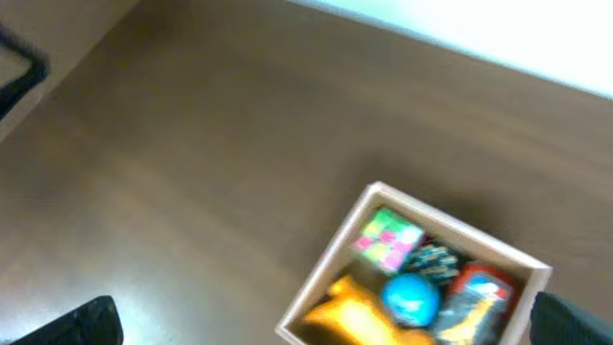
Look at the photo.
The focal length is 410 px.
- How far is the spot at (441,289) located from the spot at (126,287)? Give it in m. Digits only.
= 0.439
- what is distance between the container located at (330,257) and the spot at (320,46)
Give it in m. Digits only.
= 0.420
- Does this frame include the yellow toy?
= Yes.
